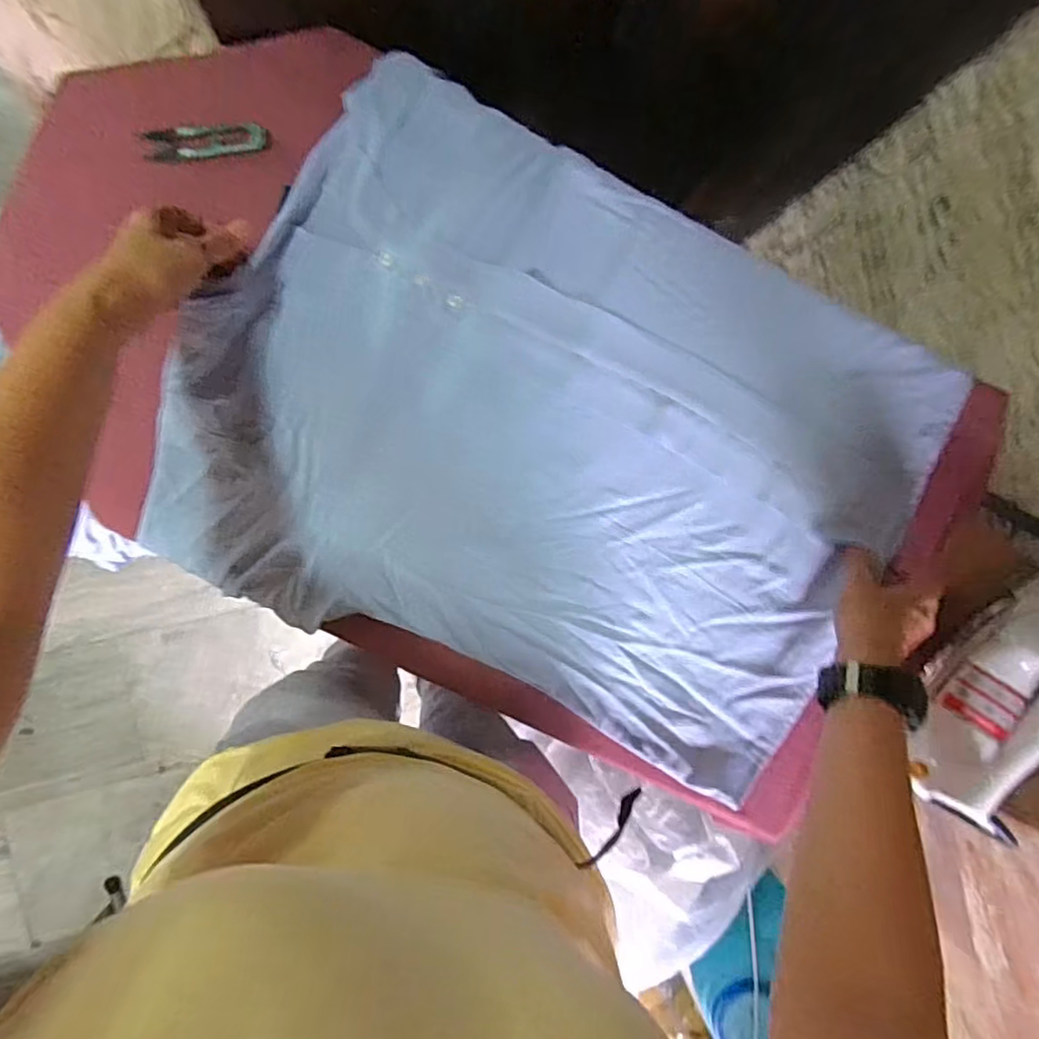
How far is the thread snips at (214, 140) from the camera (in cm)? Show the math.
Edges: (143, 146), (272, 141)
True size ~ 10.6 cm
Size in the image = sqrt((272 - 143)**2 + (146 - 141)**2) = 129 px
Focal length ~ 620 px
Distance = focal length * true size / size in the image = 620 * 10.6 / 129 = 50.9 cm
